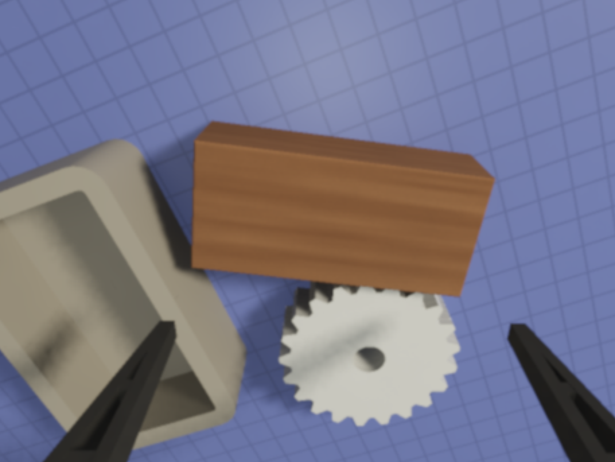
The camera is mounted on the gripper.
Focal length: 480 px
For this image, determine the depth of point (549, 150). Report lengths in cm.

I'd say 14.2 cm.

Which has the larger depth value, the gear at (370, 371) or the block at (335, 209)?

The farther one is the gear.

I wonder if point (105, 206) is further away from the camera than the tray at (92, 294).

no

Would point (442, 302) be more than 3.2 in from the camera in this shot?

yes

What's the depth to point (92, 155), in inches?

That's 5.0 in.

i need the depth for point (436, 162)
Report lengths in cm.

That's 12.9 cm.

